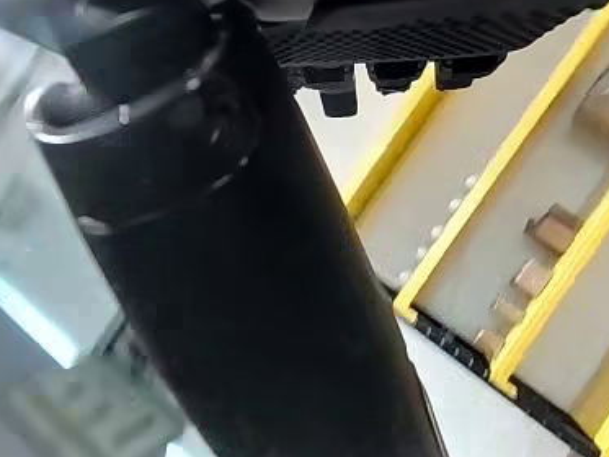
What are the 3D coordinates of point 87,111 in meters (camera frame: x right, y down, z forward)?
(-0.027, -0.015, 0.062)

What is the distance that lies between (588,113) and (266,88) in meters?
1.575

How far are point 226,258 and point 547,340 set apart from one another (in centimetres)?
175.7

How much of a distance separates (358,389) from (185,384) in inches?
1.00

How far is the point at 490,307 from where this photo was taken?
1.613m

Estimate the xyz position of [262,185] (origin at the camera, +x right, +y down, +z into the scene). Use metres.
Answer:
(-0.006, -0.006, 0.065)

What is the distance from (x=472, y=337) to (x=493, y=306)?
0.403 ft

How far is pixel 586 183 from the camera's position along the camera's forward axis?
150.7 cm

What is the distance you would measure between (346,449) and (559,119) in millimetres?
1671

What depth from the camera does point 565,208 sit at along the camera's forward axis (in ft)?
4.978

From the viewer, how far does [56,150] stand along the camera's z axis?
0.203 ft

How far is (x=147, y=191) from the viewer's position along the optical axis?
0.064 meters

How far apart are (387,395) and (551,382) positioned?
1.788 meters

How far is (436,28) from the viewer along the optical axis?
69 mm

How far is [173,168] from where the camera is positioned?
0.062 metres

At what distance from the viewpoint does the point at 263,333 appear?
71mm

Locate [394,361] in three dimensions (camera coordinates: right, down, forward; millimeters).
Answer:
(14, 21, 79)

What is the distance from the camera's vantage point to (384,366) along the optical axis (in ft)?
0.251
